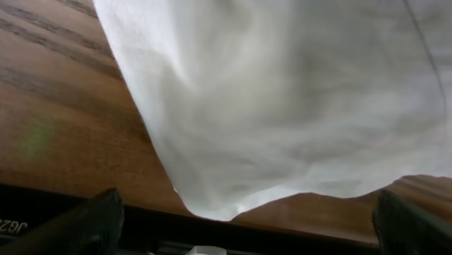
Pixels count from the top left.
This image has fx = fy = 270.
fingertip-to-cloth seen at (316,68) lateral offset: 2.6 centimeters right
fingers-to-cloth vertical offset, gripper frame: 4.1 centimeters up
